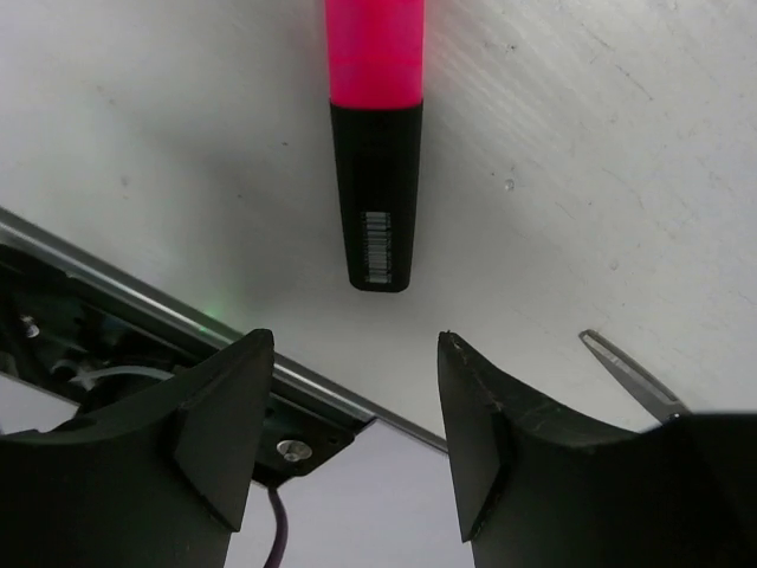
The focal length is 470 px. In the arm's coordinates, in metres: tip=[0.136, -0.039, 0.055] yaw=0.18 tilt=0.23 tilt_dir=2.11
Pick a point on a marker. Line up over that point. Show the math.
Marker: at (376, 178)
Going straight down, the gripper lands at: (363, 275)
Error right in the picture ≈ 0.005 m
Error up in the picture ≈ 0.042 m
Picture right, in the arm's axes = (cos(yaw), sin(yaw)) = (cos(0.18), sin(0.18)) = (0.984, 0.179)
Picture up, in the arm's axes = (-sin(yaw), cos(yaw)) = (-0.179, 0.984)
Move = error right × picture right + error up × picture up = 0.005 × (0.984, 0.179) + 0.042 × (-0.179, 0.984) = (-0.003, 0.042) m
New position = tip + move = (0.136, -0.039) + (-0.003, 0.042) = (0.133, 0.003) m
Distance to move = √((-0.003)² + 0.042²) = 0.042 m
Lined up before the move (within 0.02 m)? 0.042 ≥ 0.02, so no
